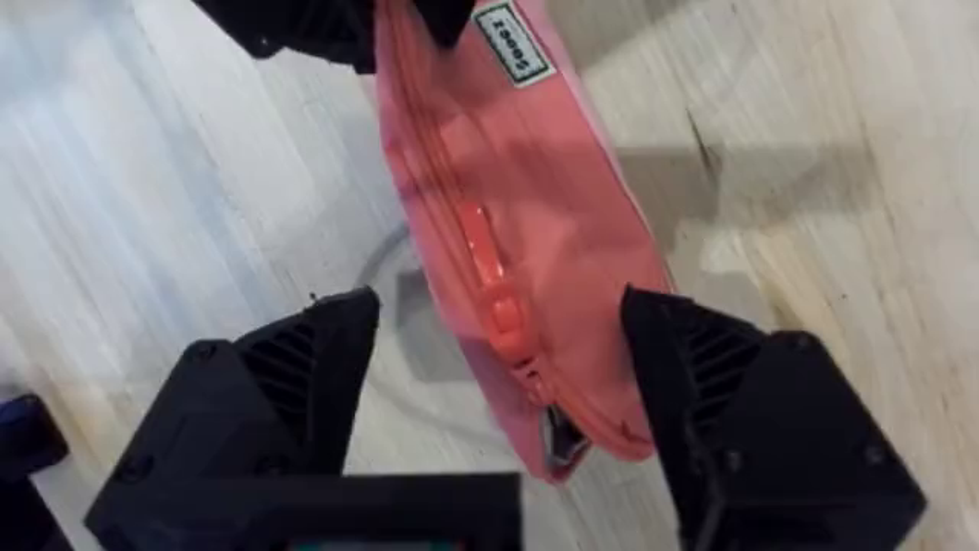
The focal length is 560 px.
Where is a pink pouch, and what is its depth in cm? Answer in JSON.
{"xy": [536, 244], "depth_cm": 21.0}
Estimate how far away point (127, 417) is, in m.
0.337
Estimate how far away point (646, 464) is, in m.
0.295
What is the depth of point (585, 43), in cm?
25.9
